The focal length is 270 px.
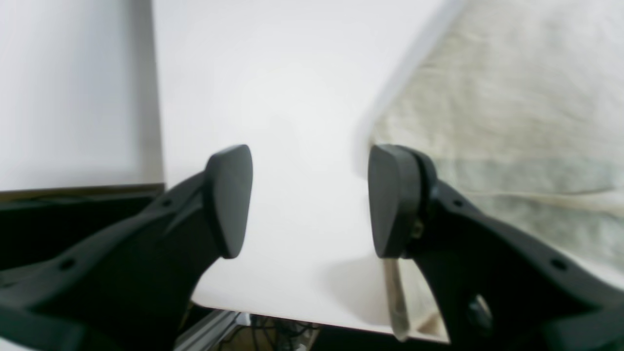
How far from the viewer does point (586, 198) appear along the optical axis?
0.608ft

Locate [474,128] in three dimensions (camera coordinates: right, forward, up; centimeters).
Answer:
(12.4, 20.9, 4.0)

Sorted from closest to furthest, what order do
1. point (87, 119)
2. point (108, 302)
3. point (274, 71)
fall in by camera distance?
point (108, 302)
point (274, 71)
point (87, 119)

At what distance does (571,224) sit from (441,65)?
15.2cm

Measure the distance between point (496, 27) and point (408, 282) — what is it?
0.22m

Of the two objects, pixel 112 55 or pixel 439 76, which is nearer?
pixel 439 76

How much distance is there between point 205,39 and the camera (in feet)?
1.01

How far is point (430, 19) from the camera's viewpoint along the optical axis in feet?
0.72

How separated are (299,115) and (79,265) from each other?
9.00 inches

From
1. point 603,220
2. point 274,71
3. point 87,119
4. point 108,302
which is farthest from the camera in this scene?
point 87,119

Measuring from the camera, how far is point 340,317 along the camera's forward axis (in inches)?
9.99

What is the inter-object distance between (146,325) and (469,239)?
0.08 metres

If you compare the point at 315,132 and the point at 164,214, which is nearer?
the point at 164,214

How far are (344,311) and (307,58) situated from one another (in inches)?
9.73

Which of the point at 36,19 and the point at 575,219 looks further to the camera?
the point at 36,19

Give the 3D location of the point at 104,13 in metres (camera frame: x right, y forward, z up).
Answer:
(-0.316, 0.386, 0.245)

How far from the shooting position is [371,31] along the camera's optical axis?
23.6 cm

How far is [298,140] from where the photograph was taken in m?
0.27

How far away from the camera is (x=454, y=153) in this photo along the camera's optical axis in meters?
0.21

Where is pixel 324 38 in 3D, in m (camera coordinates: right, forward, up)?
(0.007, 0.253, 0.134)

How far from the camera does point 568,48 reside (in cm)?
18.8

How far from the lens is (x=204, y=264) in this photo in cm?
8.6

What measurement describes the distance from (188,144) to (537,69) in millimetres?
344
